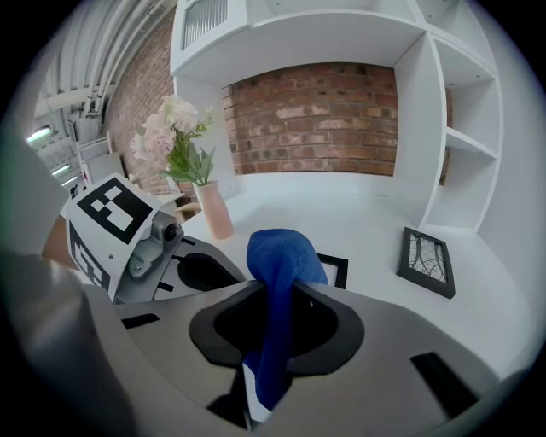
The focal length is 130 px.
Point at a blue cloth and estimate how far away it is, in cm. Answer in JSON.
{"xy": [281, 257], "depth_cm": 10.6}
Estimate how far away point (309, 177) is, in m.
0.505
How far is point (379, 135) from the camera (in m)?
0.393
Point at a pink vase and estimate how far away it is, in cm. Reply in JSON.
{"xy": [213, 205], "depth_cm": 25.8}
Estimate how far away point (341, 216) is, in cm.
33.6
